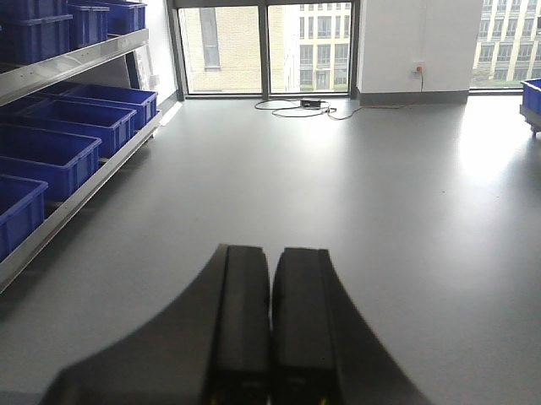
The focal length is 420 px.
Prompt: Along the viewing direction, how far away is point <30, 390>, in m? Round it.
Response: 1.16 m

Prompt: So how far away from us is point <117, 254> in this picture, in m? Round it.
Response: 1.72 m

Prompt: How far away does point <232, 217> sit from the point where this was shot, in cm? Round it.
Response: 194 cm

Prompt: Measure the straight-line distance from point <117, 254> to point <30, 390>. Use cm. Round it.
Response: 63 cm

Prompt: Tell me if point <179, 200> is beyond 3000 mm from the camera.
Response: no

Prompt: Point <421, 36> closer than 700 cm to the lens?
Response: yes

